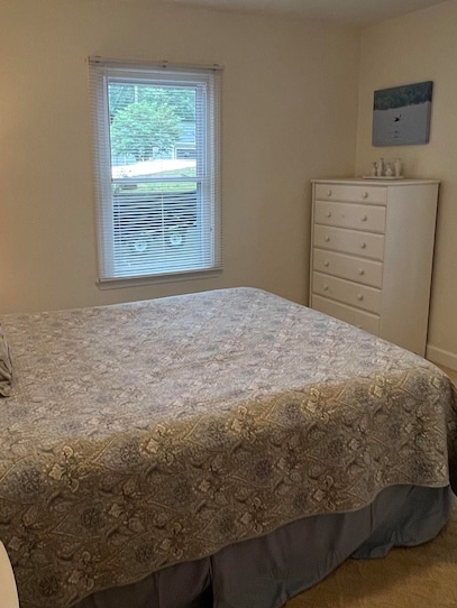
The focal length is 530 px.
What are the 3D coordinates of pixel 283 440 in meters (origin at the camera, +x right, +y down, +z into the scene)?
(0.17, 0.44, 1.74)

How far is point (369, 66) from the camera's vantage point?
4.24m

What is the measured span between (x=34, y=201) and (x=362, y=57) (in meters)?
2.85

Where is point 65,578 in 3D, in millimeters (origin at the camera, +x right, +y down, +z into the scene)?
(-443, 741, 1431)

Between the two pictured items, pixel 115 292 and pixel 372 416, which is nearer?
pixel 372 416

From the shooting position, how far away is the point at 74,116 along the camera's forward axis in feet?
11.0

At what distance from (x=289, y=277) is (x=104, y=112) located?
1977 millimetres

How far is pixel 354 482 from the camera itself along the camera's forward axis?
6.13ft

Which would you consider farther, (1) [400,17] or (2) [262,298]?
(1) [400,17]

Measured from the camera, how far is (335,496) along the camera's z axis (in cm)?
185

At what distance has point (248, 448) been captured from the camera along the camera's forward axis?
5.51 ft

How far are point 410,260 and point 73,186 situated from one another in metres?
2.38

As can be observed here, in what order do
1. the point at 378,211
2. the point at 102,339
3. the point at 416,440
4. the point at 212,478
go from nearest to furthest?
1. the point at 212,478
2. the point at 416,440
3. the point at 102,339
4. the point at 378,211

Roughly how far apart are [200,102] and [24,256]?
1659 mm

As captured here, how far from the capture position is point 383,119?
4159mm

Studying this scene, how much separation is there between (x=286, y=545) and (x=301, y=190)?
10.0ft

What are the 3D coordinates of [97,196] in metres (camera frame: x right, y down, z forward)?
(-0.90, -0.74, 3.53)

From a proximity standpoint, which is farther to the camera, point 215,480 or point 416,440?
point 416,440

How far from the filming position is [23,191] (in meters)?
3.30

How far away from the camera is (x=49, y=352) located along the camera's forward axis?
2.22 metres

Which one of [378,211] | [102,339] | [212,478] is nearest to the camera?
[212,478]

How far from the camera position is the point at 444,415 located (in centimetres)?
205

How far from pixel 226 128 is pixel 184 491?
296 centimetres
